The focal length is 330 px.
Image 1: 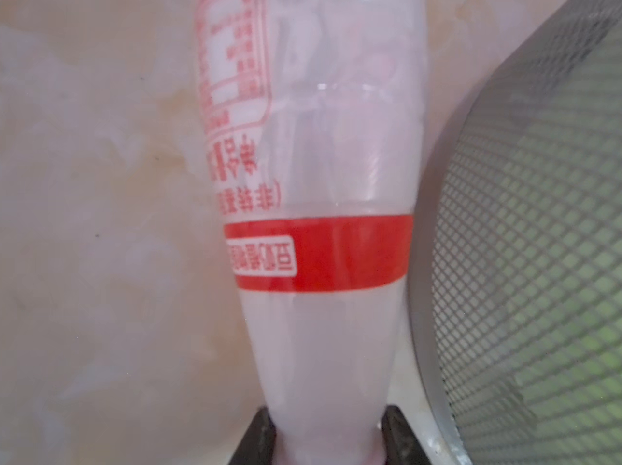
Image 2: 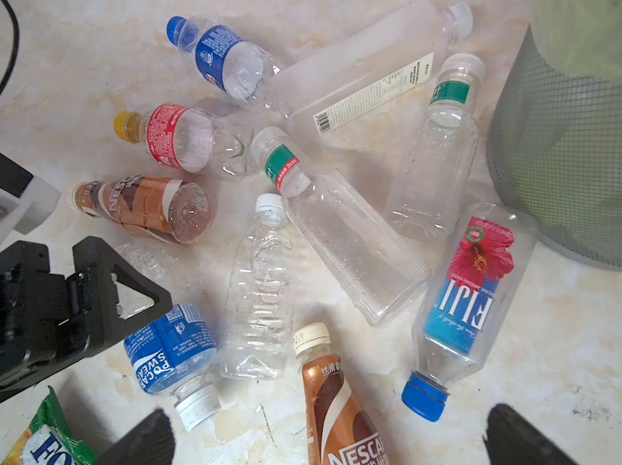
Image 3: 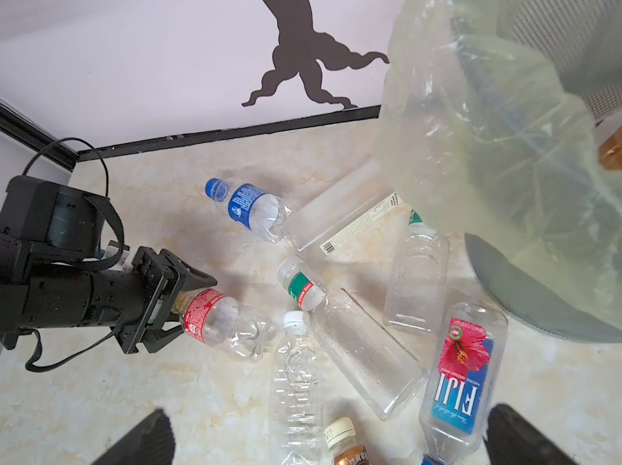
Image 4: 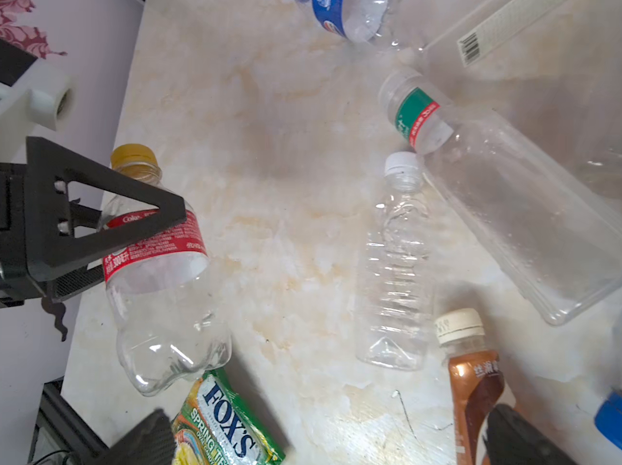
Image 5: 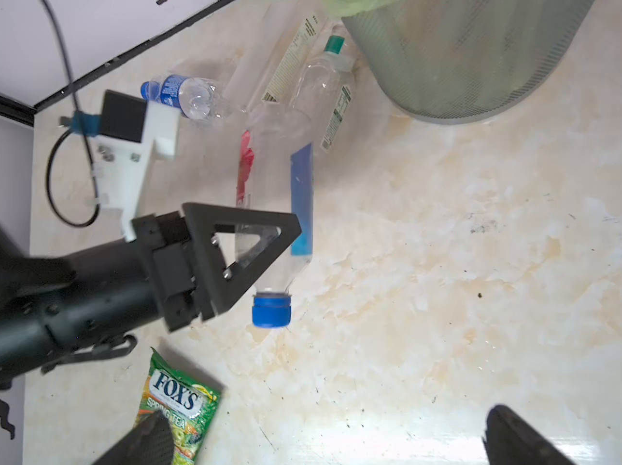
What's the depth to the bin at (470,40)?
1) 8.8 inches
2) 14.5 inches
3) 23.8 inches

1

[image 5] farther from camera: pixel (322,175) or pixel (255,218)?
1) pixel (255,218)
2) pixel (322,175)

2

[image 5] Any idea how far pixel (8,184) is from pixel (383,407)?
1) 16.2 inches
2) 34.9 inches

2

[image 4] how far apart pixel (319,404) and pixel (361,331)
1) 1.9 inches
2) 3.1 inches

2

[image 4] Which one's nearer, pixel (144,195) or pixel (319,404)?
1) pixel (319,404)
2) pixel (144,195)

2

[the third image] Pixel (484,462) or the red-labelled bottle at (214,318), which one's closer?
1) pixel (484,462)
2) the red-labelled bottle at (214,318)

1

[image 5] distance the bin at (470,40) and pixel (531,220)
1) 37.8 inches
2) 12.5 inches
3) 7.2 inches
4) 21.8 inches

3

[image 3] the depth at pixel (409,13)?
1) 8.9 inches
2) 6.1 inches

2

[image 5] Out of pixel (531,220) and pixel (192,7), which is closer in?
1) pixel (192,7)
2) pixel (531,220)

2

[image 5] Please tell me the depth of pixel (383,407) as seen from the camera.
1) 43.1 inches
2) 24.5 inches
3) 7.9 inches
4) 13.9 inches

4

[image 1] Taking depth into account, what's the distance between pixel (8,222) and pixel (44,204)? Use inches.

0.4 inches

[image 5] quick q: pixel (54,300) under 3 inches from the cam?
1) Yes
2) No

2

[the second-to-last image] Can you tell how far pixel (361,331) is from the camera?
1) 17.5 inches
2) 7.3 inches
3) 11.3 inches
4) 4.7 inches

3

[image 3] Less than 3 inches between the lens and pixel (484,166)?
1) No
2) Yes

1

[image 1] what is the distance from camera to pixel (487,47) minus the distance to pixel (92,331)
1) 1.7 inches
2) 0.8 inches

1

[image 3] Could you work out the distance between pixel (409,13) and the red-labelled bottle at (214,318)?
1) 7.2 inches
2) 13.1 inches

2

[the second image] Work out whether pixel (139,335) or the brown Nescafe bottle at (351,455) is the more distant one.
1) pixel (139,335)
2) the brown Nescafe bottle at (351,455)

1

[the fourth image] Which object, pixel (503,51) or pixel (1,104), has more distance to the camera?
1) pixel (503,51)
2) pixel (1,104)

1

